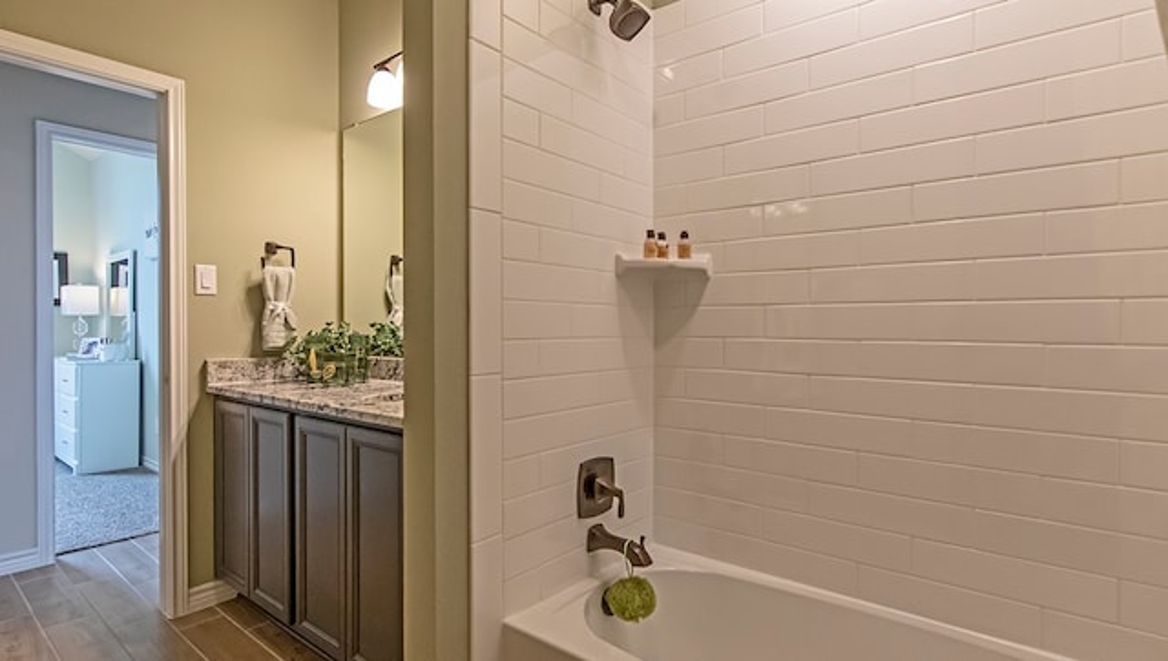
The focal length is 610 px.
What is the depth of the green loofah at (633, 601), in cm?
146.9
